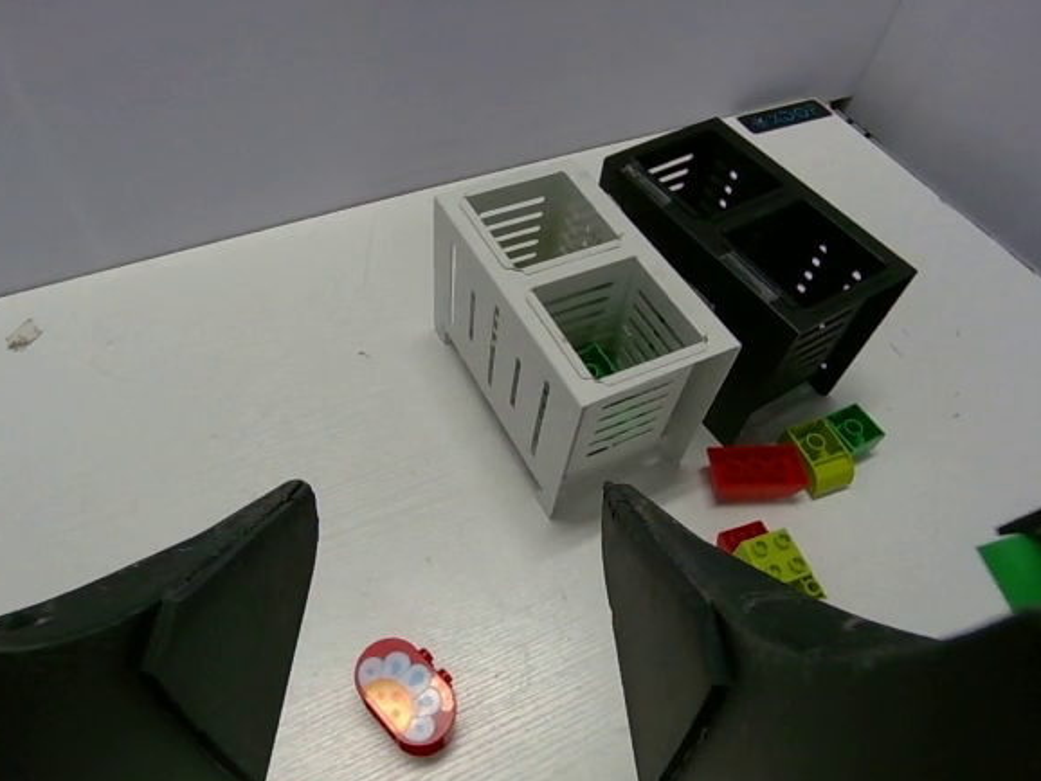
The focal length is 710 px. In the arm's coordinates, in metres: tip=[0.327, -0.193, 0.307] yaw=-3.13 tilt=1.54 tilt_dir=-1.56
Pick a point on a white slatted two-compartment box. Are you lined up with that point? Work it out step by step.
White slatted two-compartment box: at (573, 269)
Spot straight below the gripper: (441, 775)
Gap right in the picture ~ 0.067 m
Gap up in the picture ~ 0.253 m
Picture right, in the arm's axes = (cos(yaw), sin(yaw)) = (cos(-3.13), sin(-3.13)) = (-1.000, -0.012)
Picture up, in the arm's axes = (-sin(yaw), cos(yaw)) = (0.012, -1.000)
Move = gap right * picture right + gap up * picture up = 0.067 * (-1.000, -0.012) + 0.253 * (0.012, -1.000) = (-0.064, -0.254) m
Goal = tip + move = (0.327, -0.193) + (-0.064, -0.254) = (0.263, -0.447) m
Distance to move = sqrt((-0.064)**2 + (-0.254)**2) = 0.262 m
Lined up (within 0.02 m)? 0.262 >= 0.02, so no
